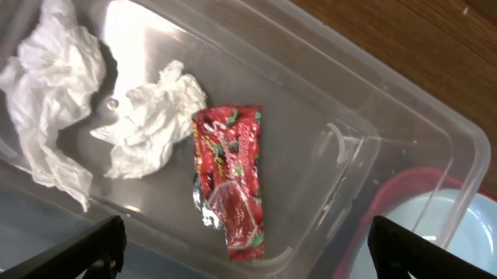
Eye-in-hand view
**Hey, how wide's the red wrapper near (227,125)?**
The red wrapper near (227,125) has a width of 4.7 centimetres.

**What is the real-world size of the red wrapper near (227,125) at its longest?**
In the real world, the longest dimension of the red wrapper near (227,125) is about 12.9 centimetres.

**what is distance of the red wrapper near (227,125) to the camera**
The depth of the red wrapper near (227,125) is 20.0 centimetres.

